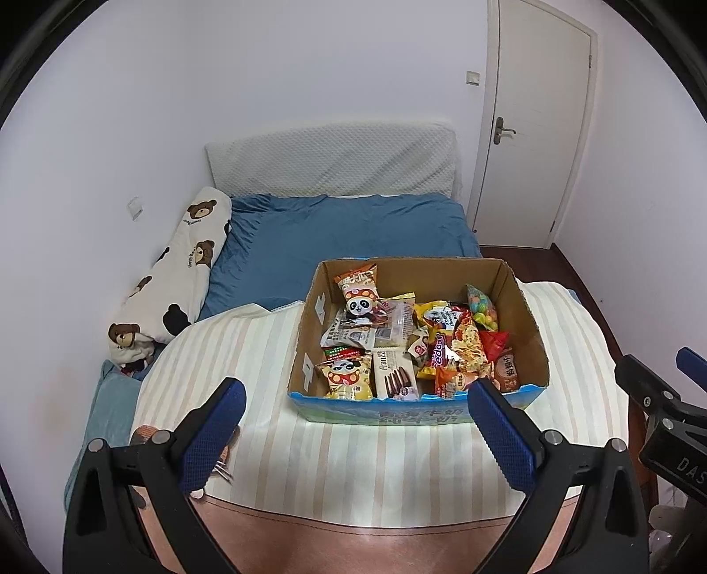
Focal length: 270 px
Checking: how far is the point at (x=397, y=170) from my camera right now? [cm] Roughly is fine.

134 cm or so.

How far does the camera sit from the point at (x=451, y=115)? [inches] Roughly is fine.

I'd estimate 44 in.

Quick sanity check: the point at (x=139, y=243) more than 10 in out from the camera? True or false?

True

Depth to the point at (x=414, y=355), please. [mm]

Its depth is about 390 mm.

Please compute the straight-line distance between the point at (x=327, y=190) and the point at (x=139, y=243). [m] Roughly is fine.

The distance is about 1.03 m.

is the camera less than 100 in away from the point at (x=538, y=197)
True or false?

True

